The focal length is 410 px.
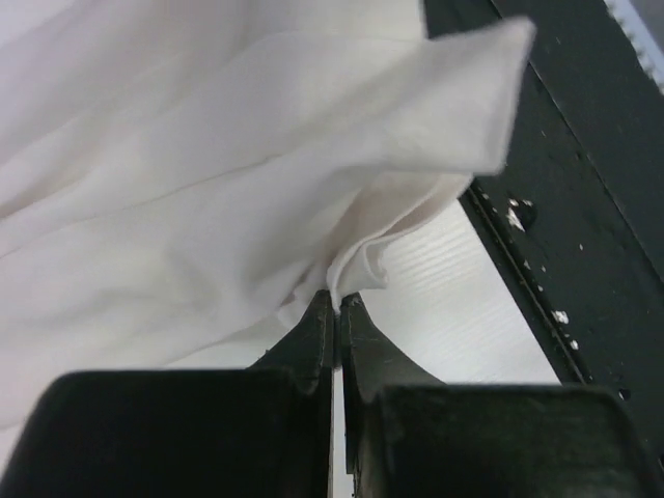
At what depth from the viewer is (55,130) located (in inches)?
9.15

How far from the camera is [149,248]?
22.6 cm

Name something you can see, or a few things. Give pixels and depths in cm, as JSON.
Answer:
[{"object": "black base plate", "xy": [581, 206], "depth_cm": 23.8}, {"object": "white t-shirt", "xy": [206, 206], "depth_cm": 21.9}]

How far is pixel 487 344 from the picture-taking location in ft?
0.801

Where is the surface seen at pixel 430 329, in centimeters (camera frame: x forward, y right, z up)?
(24.7, 5.7, -4.9)

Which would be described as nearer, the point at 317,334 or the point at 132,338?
the point at 317,334

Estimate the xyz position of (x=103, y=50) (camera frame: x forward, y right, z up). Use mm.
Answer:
(232, -136, 116)

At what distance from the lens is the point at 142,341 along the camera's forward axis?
9.26 inches

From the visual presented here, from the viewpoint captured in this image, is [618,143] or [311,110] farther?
[618,143]

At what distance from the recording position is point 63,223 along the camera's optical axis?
0.752 feet

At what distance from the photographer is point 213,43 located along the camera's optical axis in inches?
9.05

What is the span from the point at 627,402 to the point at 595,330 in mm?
46

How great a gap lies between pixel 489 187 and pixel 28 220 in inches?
10.60

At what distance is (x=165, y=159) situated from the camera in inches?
8.88

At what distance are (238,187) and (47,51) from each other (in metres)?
0.151

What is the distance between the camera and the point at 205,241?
21.9cm

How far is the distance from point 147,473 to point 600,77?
0.291 metres

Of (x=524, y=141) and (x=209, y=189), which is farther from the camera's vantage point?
(x=524, y=141)
